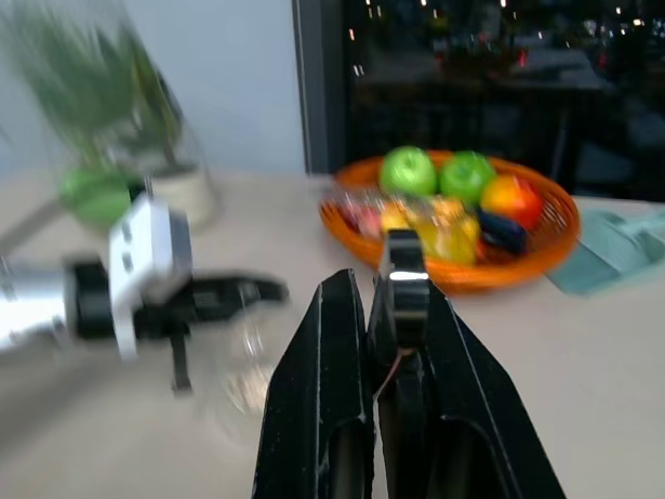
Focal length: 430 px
Can you tell me which is farther away, the spot at pixel (481, 401) or the spot at pixel (508, 258)? Answer: the spot at pixel (508, 258)
Can you tell me which is farther away, the spot at pixel (471, 195) or the spot at pixel (367, 344)? Answer: the spot at pixel (471, 195)
Can you tell me which is farther away, the spot at pixel (329, 141) or the spot at pixel (378, 192)? Answer: the spot at pixel (329, 141)
